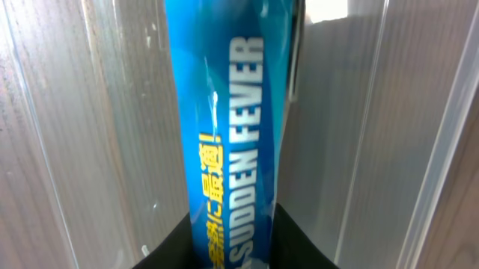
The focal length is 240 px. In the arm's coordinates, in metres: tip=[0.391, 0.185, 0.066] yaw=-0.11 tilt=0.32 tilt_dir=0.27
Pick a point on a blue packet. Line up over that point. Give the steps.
Blue packet: pixel (247, 87)
Going straight down, the gripper lands at: (204, 151)
Gap right in the picture ≈ -0.004 m
Gap up in the picture ≈ 0.056 m
Picture right, in the arm's axes = (cos(yaw), sin(yaw)) = (cos(-0.11), sin(-0.11)) = (0.994, -0.110)
Picture up, in the arm's axes = (-sin(yaw), cos(yaw)) = (0.110, 0.994)
Move = gap right × picture right + gap up × picture up = -0.004 × (0.994, -0.110) + 0.056 × (0.110, 0.994) = (0.002, 0.056) m
Goal = tip + move = (0.391, 0.185) + (0.002, 0.056) = (0.393, 0.241) m
Distance to move = √(0.002² + 0.056²) = 0.056 m
Lined up before moving (within 0.02 m)? 0.056 ≥ 0.02, so no
